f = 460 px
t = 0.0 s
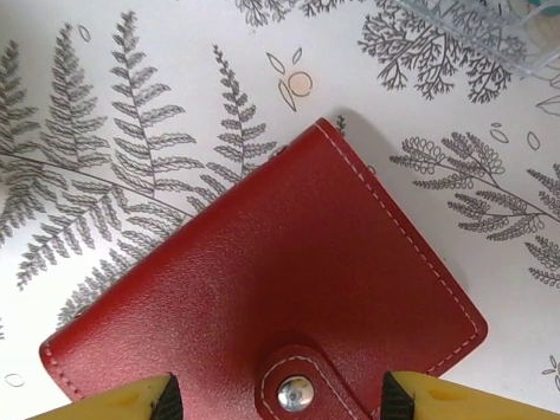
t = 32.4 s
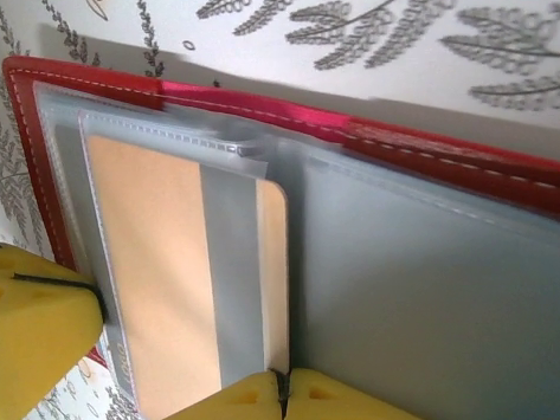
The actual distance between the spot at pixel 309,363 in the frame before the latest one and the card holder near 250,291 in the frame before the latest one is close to 2.5 cm.
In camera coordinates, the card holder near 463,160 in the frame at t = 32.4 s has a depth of 6.2 cm.
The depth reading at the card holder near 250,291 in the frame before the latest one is 12.6 cm.
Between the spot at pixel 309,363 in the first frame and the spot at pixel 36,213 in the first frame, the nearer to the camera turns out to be the spot at pixel 309,363 in the first frame.
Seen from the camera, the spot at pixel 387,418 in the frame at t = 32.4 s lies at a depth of 7.1 cm.
